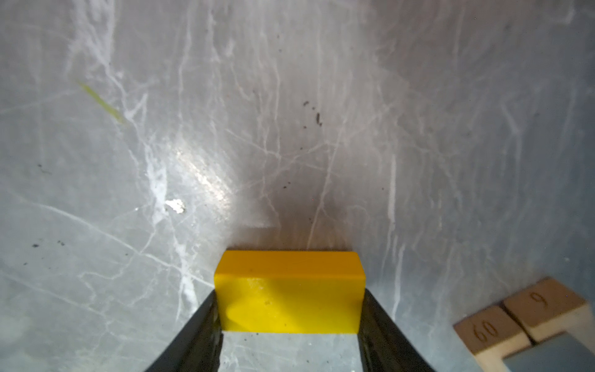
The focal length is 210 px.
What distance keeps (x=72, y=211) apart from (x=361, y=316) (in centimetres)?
12.9

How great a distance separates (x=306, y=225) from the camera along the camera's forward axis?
0.092 m

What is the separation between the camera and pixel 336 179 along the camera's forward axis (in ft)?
0.281

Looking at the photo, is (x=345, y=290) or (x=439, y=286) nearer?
(x=345, y=290)

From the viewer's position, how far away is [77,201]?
0.088 m

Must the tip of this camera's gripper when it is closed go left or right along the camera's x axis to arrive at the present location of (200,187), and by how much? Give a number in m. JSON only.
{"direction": "left", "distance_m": 0.036}

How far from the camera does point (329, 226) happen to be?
93 millimetres

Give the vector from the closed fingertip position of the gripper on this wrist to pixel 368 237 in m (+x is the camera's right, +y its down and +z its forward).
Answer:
(0.036, -0.026, 0.000)

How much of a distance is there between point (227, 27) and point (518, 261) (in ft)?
0.517

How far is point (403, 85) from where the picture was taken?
7.4cm

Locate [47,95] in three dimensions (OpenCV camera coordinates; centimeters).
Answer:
(-8.7, -2.8, 7.4)

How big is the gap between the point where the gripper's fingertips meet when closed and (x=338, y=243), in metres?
0.033

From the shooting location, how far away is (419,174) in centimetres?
8.5

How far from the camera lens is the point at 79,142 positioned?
0.080 m

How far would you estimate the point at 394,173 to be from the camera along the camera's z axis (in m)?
0.085

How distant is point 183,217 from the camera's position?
0.091 meters

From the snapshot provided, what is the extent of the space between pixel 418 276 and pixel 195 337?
100 mm

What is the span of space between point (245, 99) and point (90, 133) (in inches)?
2.39

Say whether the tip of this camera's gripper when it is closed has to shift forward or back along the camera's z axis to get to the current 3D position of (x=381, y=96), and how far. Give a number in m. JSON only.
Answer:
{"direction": "back", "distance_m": 0.019}

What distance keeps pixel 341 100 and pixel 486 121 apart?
0.183 feet

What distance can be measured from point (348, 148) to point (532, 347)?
0.125 meters

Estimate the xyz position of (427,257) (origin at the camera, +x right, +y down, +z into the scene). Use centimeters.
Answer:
(6.5, 3.4, 9.9)

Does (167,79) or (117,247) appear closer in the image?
(167,79)

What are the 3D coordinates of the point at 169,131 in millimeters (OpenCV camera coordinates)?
(-46, -17, 79)

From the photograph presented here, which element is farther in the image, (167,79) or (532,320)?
(532,320)
